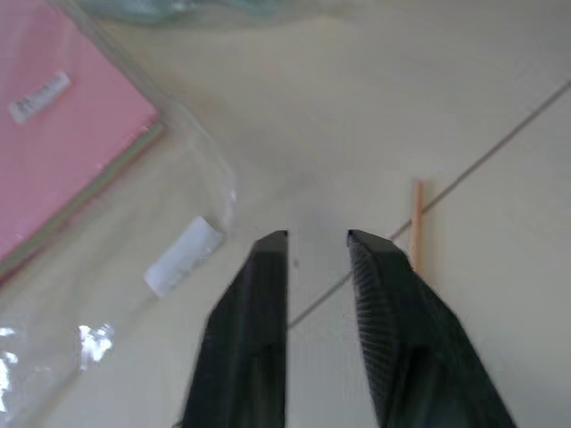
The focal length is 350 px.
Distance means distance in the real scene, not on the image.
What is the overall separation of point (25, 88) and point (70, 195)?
0.395 ft

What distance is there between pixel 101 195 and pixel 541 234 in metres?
0.254

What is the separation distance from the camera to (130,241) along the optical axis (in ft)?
0.723

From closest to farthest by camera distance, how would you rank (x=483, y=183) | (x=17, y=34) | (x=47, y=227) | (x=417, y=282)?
(x=417, y=282), (x=483, y=183), (x=47, y=227), (x=17, y=34)

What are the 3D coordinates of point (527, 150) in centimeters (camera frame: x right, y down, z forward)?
(12.5, -3.4, 18.0)

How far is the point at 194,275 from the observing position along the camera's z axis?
0.202m

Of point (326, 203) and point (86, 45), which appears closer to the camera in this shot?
point (326, 203)

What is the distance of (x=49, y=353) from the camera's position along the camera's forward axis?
8.17 inches

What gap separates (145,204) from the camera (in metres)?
0.226

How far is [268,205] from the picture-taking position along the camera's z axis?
20.4 centimetres

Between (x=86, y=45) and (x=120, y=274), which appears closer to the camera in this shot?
(x=120, y=274)

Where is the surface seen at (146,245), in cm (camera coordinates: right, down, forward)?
(-8.5, 1.8, 21.6)

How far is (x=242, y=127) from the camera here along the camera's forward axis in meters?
0.226

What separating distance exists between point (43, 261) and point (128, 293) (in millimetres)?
73

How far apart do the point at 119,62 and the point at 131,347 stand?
21.2cm

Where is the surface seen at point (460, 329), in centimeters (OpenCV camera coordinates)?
(3.2, 2.1, 6.4)

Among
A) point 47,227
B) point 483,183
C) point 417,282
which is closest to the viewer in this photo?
point 417,282

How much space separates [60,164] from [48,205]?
3.0 centimetres

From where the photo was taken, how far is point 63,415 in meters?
0.192

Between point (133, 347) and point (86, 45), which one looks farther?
point (86, 45)

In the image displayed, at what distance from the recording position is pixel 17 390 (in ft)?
0.671

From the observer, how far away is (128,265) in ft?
0.704

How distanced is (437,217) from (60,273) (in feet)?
0.754
